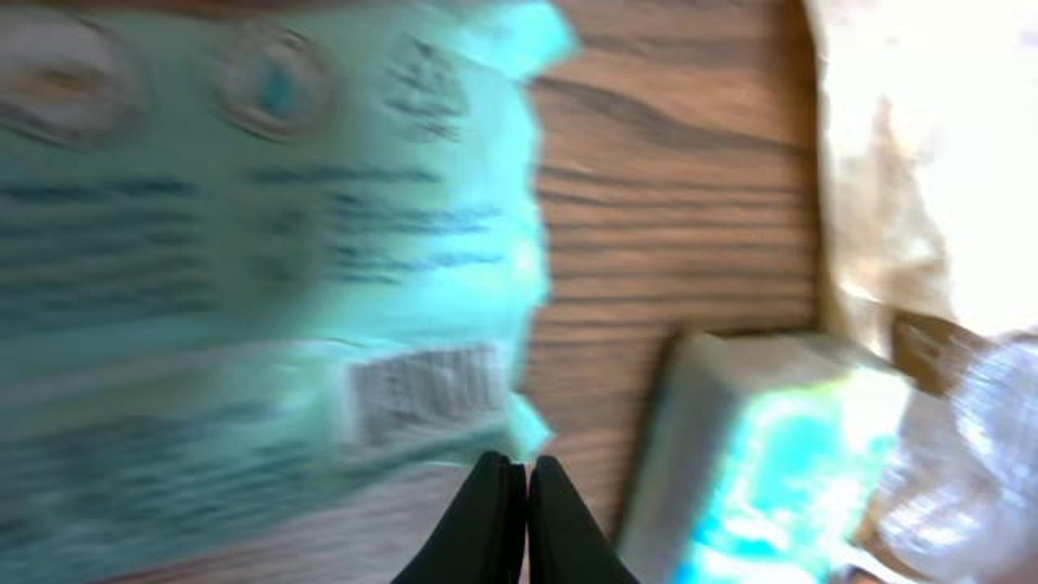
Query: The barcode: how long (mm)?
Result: Around 30 millimeters
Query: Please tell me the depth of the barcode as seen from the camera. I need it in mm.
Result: Around 104 millimeters
